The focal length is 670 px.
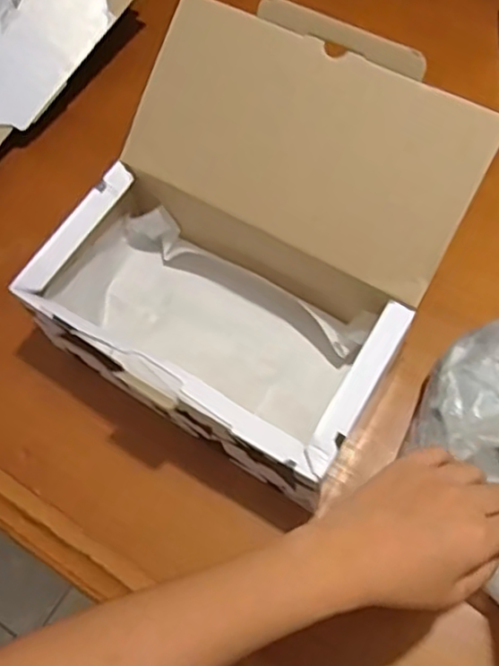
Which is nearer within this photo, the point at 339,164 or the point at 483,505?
the point at 483,505

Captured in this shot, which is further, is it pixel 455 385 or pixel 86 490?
pixel 86 490

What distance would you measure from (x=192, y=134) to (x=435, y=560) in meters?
0.368

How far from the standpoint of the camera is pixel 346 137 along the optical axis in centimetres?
49.4

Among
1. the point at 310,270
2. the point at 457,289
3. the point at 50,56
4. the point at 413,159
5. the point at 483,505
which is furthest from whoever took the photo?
the point at 50,56

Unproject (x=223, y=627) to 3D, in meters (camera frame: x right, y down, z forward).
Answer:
(-0.012, 0.143, 0.330)

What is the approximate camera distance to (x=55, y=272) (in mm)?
543

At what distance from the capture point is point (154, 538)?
0.532 meters

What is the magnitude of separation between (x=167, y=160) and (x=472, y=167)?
0.243 metres

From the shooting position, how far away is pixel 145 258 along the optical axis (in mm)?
628

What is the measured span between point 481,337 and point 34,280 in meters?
0.356

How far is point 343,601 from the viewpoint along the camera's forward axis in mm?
348

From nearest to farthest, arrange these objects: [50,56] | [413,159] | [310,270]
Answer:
[413,159]
[310,270]
[50,56]

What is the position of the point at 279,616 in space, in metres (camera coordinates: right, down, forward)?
(0.015, 0.142, 0.338)

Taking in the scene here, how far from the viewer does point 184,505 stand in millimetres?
537

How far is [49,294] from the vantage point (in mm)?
565

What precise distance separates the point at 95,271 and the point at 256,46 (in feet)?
0.777

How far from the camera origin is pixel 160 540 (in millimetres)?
531

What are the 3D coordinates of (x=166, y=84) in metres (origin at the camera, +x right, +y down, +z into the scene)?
(-0.067, -0.202, 0.543)

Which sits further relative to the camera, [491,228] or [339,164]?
[491,228]

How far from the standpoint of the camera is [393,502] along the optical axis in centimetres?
36.4

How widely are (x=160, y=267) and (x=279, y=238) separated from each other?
149 mm

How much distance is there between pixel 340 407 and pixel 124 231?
0.284m
